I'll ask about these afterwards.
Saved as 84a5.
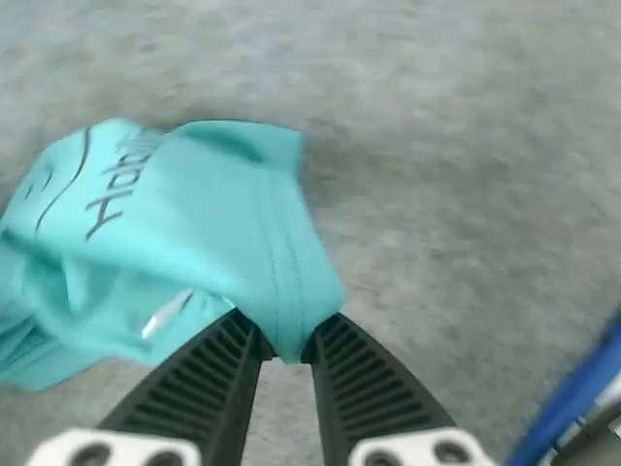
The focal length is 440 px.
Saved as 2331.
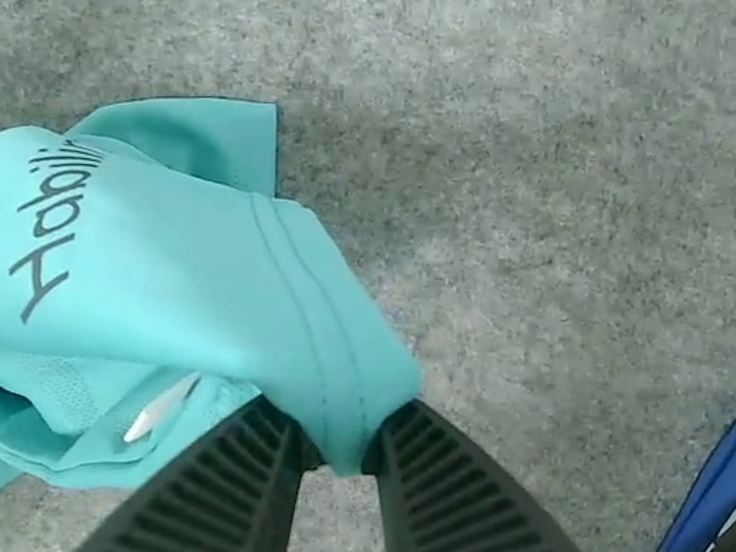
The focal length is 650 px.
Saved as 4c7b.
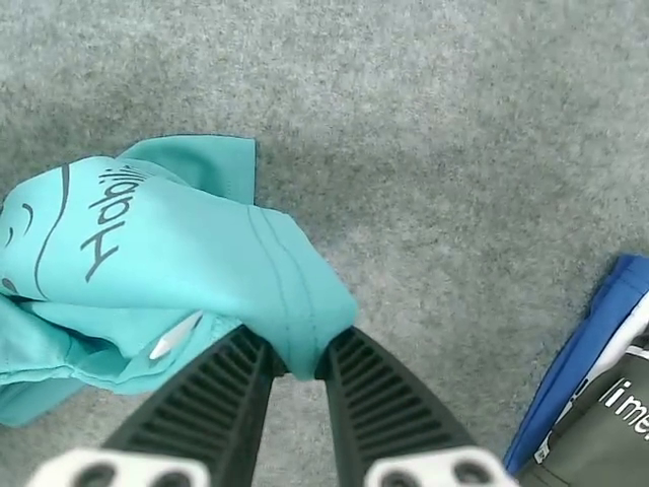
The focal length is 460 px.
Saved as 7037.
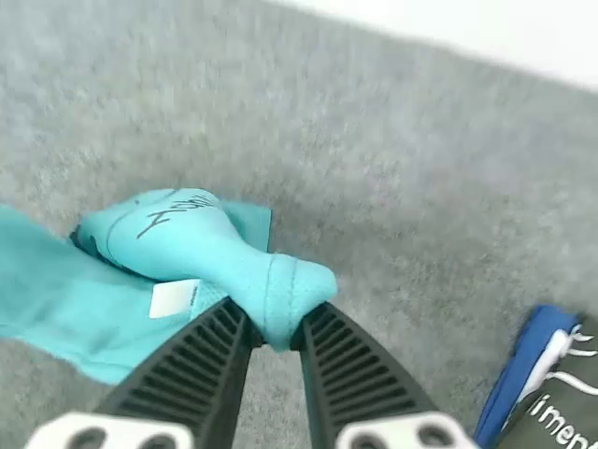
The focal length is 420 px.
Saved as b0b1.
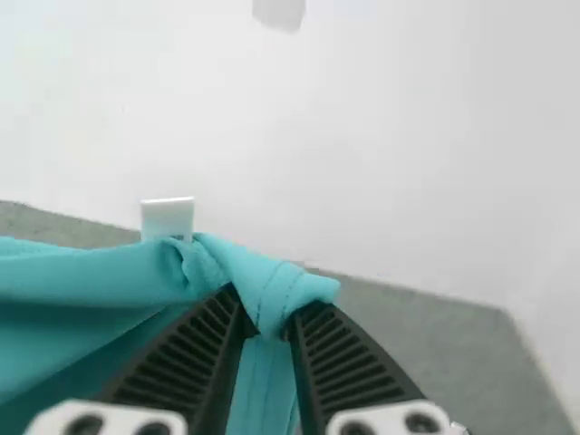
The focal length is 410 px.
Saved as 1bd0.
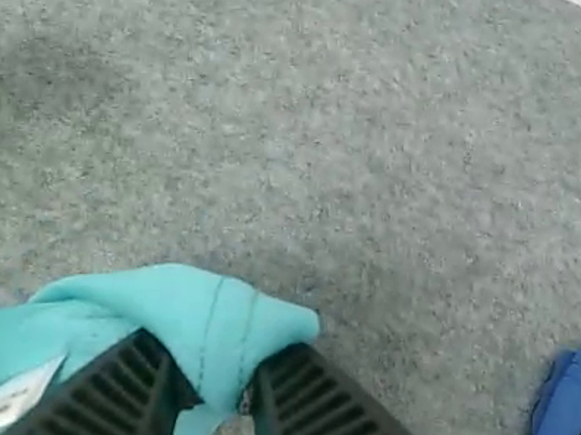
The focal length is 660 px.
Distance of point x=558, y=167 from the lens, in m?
0.361 m
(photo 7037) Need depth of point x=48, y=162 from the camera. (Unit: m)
0.356 m
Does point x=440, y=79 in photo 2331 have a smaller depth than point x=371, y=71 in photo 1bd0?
yes
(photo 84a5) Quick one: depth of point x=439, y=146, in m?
0.278 m
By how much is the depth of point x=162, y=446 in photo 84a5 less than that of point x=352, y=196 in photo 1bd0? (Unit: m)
0.242 m
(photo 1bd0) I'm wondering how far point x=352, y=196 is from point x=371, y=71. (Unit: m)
0.075 m
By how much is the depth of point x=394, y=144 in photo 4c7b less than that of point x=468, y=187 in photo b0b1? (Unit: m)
0.293 m
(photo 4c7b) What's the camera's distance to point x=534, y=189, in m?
0.295 m
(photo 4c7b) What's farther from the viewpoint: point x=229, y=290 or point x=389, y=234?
point x=389, y=234
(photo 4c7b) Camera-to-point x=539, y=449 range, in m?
0.274 m
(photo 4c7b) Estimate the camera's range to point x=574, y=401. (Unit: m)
0.270 m
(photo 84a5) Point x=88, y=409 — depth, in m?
0.270 m
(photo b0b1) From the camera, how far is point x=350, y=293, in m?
0.635 m
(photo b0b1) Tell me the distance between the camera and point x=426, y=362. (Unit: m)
0.554 m
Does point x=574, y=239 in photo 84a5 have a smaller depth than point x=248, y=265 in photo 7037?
no
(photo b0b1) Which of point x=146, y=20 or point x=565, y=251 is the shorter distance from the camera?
point x=146, y=20
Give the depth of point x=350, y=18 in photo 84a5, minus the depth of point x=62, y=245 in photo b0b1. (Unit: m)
-0.301 m
